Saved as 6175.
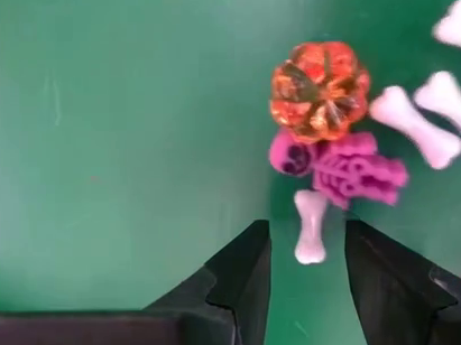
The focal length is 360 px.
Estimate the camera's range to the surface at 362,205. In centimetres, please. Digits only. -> 10.6
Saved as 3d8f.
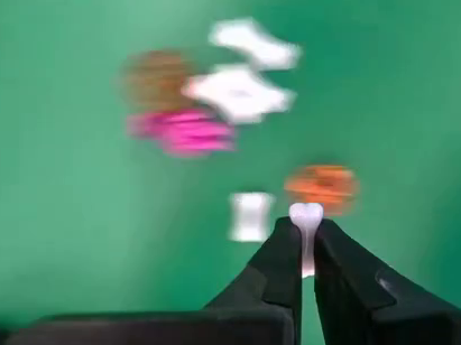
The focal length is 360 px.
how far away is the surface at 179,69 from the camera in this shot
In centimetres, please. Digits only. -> 13.2
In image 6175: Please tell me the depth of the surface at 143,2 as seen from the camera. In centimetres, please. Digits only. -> 9.2
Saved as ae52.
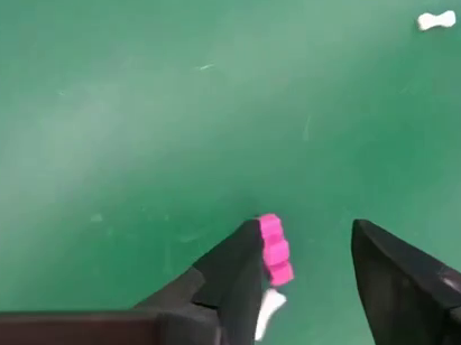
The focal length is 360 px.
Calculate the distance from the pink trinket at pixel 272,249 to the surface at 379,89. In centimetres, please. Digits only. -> 11.3
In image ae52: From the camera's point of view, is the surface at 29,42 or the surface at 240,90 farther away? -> surface at 240,90
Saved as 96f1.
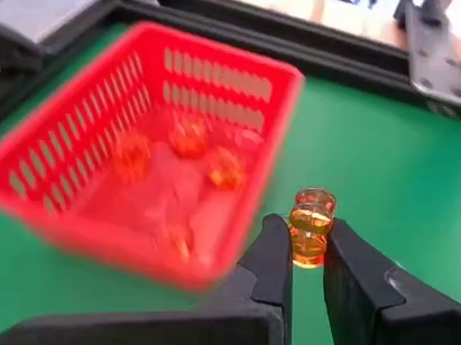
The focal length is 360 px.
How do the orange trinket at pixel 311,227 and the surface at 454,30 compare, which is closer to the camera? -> orange trinket at pixel 311,227
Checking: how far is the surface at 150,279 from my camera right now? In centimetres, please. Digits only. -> 19.6
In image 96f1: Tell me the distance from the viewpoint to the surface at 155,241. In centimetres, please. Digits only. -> 21.0
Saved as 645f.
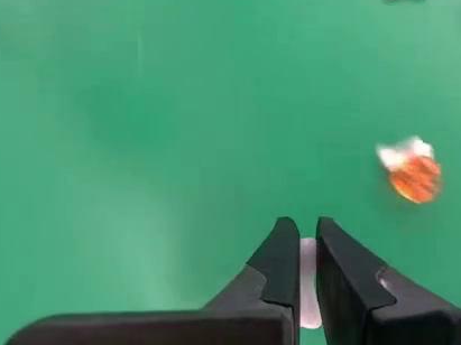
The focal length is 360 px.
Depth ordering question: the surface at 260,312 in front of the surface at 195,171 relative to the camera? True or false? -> True
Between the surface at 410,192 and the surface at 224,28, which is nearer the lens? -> surface at 410,192
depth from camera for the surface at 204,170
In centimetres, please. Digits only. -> 19.6
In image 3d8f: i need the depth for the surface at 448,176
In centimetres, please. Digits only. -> 14.7
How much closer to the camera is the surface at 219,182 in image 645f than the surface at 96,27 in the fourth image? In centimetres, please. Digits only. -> 14.5
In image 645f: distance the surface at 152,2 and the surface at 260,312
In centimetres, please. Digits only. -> 21.9
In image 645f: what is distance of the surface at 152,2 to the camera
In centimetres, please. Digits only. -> 21.8
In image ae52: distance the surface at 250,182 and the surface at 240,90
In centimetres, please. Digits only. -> 4.5
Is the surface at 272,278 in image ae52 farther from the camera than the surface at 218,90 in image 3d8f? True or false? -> True
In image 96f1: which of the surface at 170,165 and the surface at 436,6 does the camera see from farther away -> surface at 436,6
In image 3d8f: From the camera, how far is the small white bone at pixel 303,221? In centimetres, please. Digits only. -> 9.8
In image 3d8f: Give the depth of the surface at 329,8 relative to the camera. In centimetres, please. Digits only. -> 12.1
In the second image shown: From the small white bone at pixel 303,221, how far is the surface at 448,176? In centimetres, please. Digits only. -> 8.9
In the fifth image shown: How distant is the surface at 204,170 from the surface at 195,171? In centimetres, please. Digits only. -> 0.5
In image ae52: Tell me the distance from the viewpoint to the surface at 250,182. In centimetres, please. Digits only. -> 18.1
